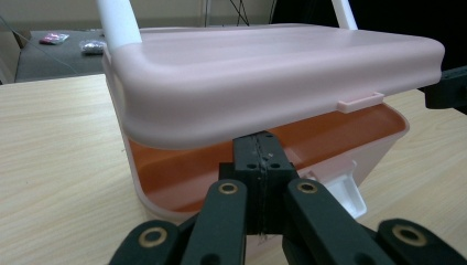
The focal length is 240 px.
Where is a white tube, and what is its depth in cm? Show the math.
Position in the image: (116, 10)
Edges: (102, 26), (134, 18)
Span in pixels = √((134 - 102)² + (26 - 18)²) = 33 px
Real span ≈ 1.4 cm
Depth = focal length × real span / span in pixels = 240 × 1.4 / 33 = 10.2 cm
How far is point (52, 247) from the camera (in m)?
0.205
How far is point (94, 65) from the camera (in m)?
1.653
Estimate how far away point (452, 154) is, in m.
0.387
